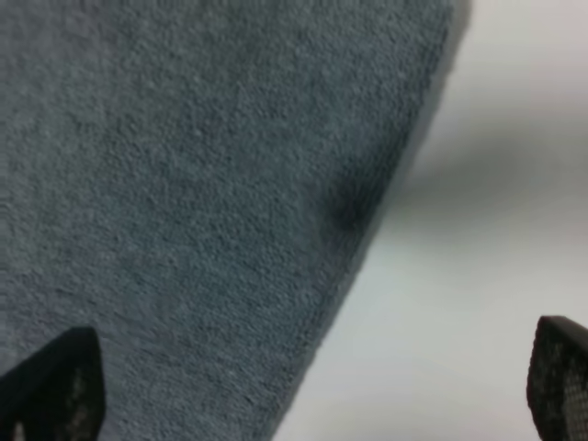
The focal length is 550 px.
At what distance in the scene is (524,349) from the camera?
0.629 feet

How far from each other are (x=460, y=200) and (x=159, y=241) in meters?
0.10

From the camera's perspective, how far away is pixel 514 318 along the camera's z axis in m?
0.19

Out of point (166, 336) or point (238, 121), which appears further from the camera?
point (166, 336)

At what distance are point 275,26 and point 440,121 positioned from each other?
0.06 metres

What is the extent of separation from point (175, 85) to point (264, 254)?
62 mm

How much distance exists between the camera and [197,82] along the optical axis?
173mm

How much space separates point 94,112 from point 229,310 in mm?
81

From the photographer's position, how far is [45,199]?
19.7cm

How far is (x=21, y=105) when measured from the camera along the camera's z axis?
188 mm

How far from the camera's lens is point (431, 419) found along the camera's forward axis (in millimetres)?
206

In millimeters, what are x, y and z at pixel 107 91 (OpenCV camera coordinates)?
(-60, -43, 180)

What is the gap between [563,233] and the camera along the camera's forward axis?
0.18 m

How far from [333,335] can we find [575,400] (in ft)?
0.35

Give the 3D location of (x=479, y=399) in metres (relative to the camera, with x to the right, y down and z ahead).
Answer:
(0.067, 0.063, 0.200)

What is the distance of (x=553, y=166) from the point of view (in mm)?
172

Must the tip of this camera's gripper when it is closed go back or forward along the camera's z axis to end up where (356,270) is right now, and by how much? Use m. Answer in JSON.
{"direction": "forward", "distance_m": 0.073}

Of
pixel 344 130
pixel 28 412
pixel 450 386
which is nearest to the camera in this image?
pixel 28 412

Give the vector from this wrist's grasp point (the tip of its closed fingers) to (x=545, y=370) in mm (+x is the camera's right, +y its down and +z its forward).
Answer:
(46, -1, -7)

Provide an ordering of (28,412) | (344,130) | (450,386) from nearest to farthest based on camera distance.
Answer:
1. (28,412)
2. (344,130)
3. (450,386)

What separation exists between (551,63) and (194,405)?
6.64 inches

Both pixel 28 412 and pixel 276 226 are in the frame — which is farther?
pixel 276 226

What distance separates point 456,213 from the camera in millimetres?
181

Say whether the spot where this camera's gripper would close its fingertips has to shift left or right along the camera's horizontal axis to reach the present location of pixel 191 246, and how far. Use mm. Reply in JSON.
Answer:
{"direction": "left", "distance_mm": 40}

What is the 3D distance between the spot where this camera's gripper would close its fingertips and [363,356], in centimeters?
8.7

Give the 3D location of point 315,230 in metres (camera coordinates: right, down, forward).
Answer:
(0.008, 0.002, 0.183)
